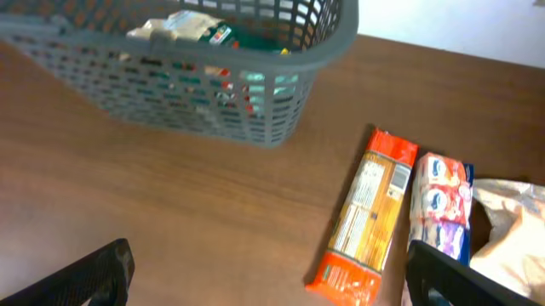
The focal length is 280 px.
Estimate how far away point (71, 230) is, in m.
0.450
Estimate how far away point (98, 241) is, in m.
0.444
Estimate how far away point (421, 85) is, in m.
0.570
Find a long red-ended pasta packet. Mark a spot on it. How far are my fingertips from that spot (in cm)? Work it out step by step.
Where the fingertips would meet: pixel (269, 253), depth ≈ 9.5 cm
Long red-ended pasta packet: pixel (347, 280), depth ≈ 39.0 cm
Forward = object depth − fingertip depth = 39.0 − 9.5 = 29.5 cm
Right of the fingertips ≈ 10.9 cm
Down from the fingertips ≈ 14.9 cm
Straight-line distance = √(forward² + right² + down²) = √(29.5² + 10.9² + 14.9²) = 34.8 cm
